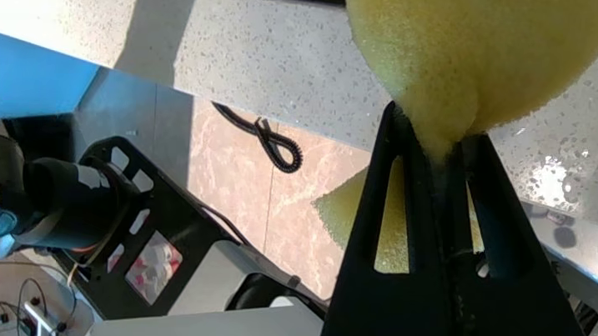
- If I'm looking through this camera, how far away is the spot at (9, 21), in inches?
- Looks like 29.0 inches.
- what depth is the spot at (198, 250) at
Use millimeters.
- It's about 554 millimeters away.
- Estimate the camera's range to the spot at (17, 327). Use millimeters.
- Depth: 3077 millimeters.
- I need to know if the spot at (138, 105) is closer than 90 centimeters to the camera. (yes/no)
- no
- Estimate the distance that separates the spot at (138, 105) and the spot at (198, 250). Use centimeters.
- Somewhere around 169.3 centimeters.
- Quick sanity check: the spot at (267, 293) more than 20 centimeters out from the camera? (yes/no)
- yes
